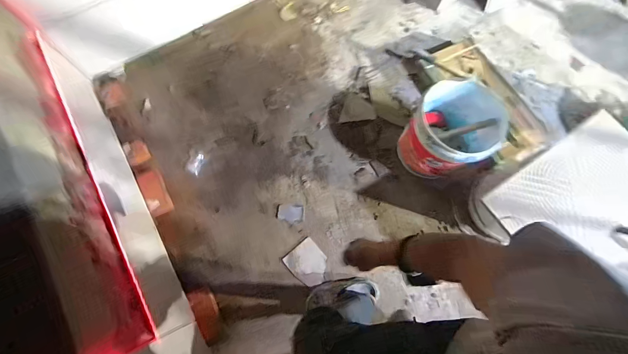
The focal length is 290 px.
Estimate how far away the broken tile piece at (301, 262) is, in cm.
126.0
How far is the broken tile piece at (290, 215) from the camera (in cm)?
131.9
